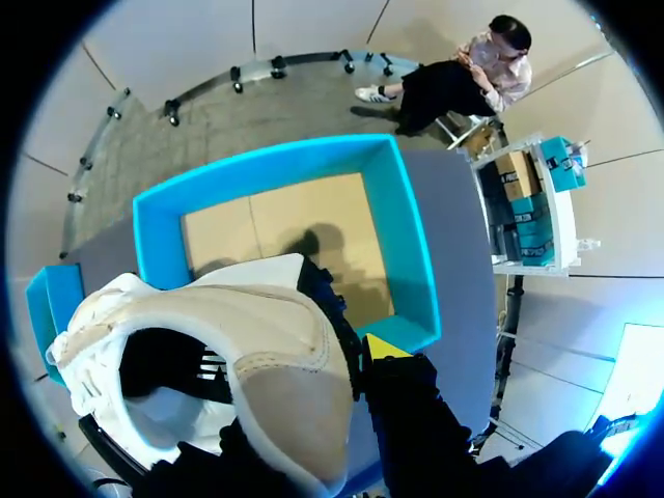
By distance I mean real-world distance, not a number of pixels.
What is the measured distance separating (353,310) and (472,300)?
0.309m

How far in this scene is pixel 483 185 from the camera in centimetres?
126.5

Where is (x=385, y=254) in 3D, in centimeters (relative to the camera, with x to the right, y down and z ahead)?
(7.0, -0.1, 38.9)

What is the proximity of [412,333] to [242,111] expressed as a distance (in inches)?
58.35

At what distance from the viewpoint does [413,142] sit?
1312 mm

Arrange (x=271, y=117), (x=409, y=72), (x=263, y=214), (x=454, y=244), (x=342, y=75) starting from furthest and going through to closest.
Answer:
(x=409, y=72) → (x=342, y=75) → (x=271, y=117) → (x=454, y=244) → (x=263, y=214)

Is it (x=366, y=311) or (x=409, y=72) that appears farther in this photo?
(x=409, y=72)

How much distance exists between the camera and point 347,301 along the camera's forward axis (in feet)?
1.273

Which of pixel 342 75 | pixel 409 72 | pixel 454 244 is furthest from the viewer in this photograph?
pixel 409 72

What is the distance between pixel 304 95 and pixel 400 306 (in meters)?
1.423

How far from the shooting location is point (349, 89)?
1.213m

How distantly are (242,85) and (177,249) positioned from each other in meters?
1.453

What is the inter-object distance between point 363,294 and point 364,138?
0.264 metres

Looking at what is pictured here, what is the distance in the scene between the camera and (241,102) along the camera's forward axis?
1047 millimetres

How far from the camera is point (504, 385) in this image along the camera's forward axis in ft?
4.834

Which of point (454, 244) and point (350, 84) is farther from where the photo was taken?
point (350, 84)

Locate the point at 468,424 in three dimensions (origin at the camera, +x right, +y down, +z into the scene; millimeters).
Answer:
(413, 575, 483)

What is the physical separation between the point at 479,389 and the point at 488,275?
0.367 m

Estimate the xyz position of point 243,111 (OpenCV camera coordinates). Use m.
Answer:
(-0.654, -0.911, 1.054)

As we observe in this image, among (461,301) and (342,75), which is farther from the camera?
(342,75)

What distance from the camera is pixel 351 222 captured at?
39.3cm

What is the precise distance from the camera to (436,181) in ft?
1.475

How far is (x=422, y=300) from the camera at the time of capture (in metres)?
0.301
